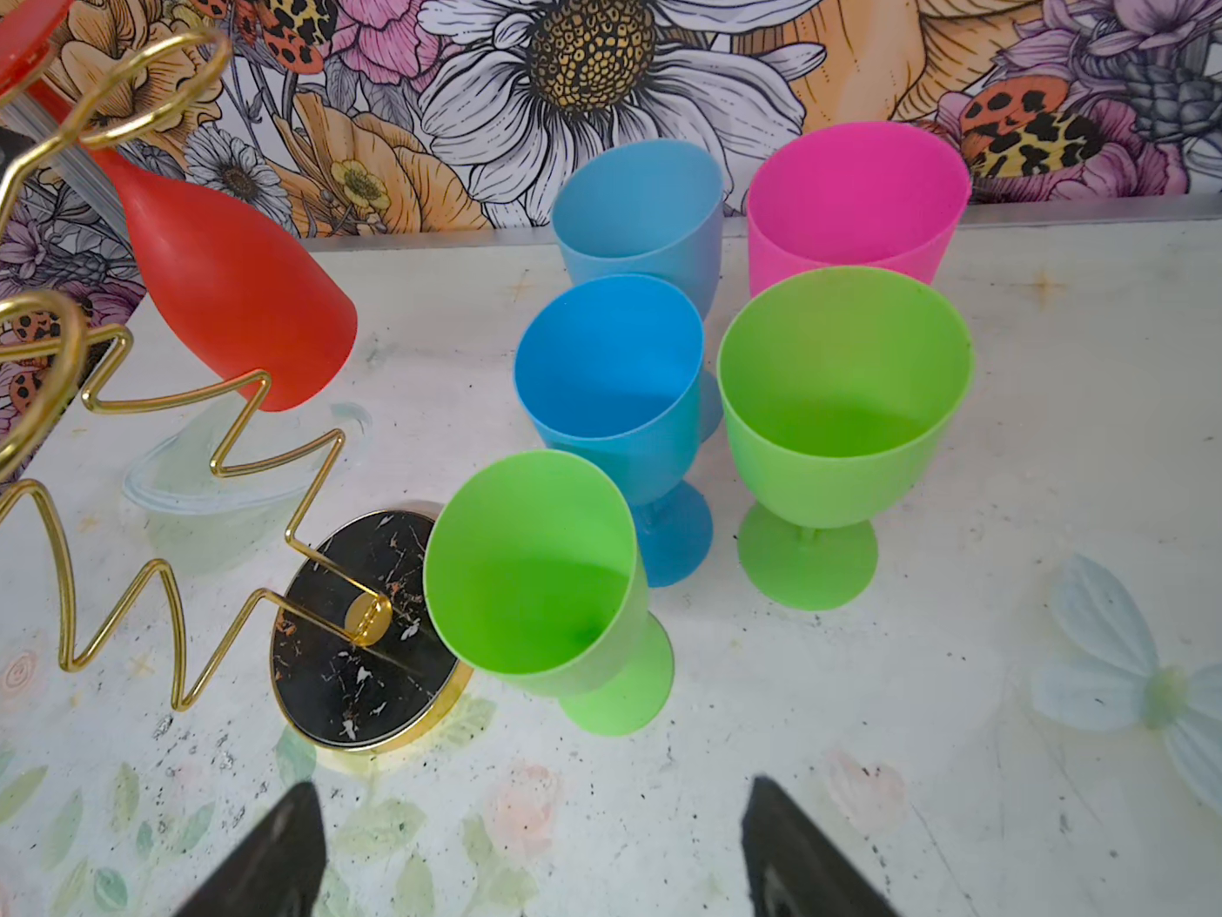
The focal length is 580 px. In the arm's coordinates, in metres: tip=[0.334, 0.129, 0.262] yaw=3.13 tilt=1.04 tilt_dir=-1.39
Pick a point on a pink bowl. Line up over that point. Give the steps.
Pink bowl: pixel (863, 192)
Spot straight below the gripper: (679, 840)
Gap right in the picture ≈ 0.135 m
Gap up in the picture ≈ 0.248 m
Picture right, in the arm's axes = (cos(yaw), sin(yaw)) = (cos(3.13), sin(3.13)) = (-1.000, 0.012)
Picture up, in the arm's axes = (-sin(yaw), cos(yaw)) = (-0.012, -1.000)
Move = gap right * picture right + gap up * picture up = 0.135 * (-1.000, 0.012) + 0.248 * (-0.012, -1.000) = (-0.138, -0.246) m
Target = tip + move = (0.334, 0.129) + (-0.138, -0.246) = (0.196, -0.117) m
Distance to move = sqrt((-0.138)^2 + (-0.246)^2) = 0.282 m
Lined up to begin with (within 0.02 m)? 0.282 >= 0.02, so no
